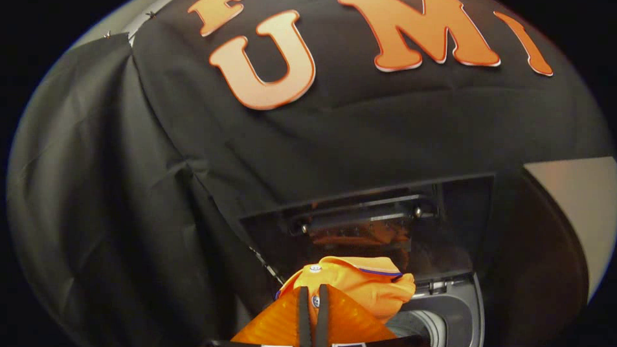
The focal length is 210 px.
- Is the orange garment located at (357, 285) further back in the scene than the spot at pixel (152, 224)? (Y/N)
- N.
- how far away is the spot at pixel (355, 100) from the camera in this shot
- About 51.2 cm.
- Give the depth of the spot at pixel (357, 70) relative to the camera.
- About 46.7 cm.
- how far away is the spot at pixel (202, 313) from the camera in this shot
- About 51.8 cm.
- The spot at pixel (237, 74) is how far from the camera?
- About 54.8 cm.
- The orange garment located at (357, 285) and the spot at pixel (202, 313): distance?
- About 75.7 cm.
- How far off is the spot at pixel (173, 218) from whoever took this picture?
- About 58.3 cm.
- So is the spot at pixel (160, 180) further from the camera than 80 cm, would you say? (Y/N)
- N.
